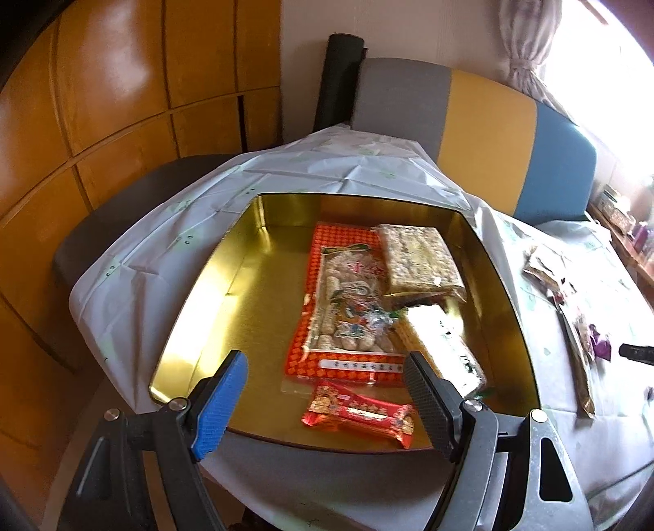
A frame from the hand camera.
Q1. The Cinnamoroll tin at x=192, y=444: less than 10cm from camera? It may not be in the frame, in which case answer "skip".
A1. skip

Q2. If I'm looking through this camera, how far away is the surface at x=307, y=97 (centimetres)? Roughly is fine.
A2. 108cm

